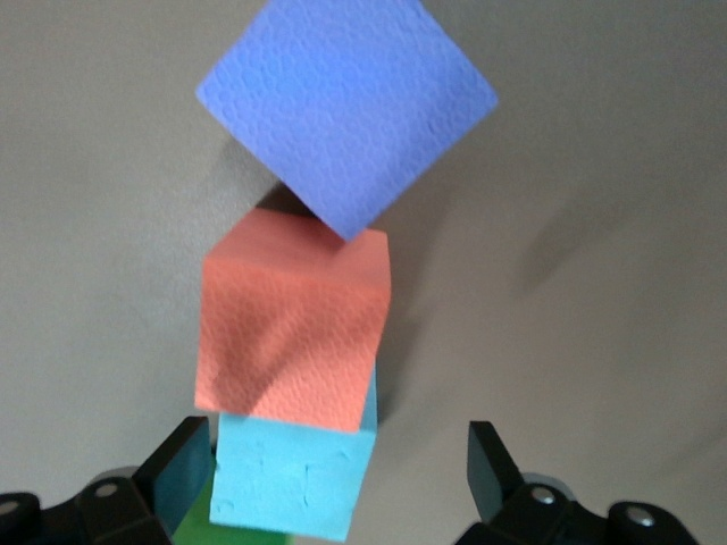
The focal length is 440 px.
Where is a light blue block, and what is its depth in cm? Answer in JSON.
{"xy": [294, 483], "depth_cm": 17.4}
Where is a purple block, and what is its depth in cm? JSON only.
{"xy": [345, 103], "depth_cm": 11.8}
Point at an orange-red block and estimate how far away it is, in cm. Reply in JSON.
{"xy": [294, 329], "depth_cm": 14.3}
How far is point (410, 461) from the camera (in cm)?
24.7
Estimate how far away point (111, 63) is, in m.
0.167
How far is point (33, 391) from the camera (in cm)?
22.7
